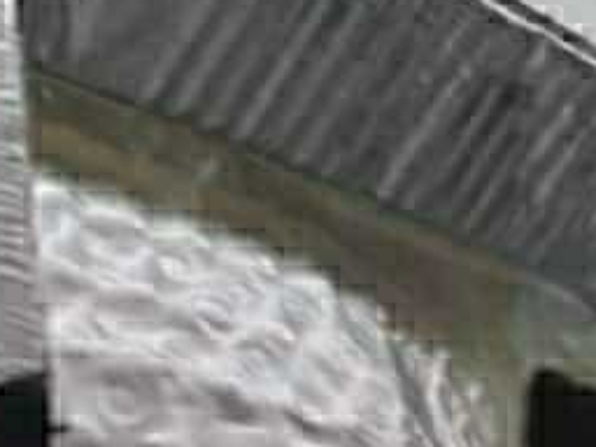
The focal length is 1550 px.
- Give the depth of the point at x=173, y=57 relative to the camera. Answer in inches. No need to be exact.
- 13 in
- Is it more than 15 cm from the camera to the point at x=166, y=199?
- yep
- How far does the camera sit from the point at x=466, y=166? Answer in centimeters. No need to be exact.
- 38 cm
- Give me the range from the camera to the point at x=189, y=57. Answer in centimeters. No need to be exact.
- 33 cm
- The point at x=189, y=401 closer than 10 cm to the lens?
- nope
